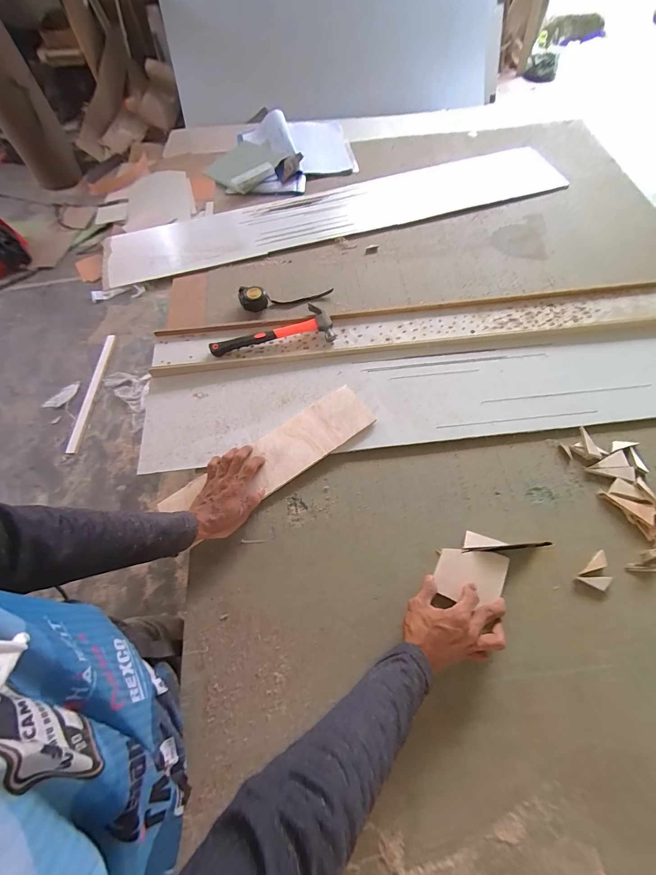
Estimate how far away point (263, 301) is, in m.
0.79
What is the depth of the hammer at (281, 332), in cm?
76.6
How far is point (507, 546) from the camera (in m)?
0.57
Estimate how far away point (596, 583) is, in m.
0.54
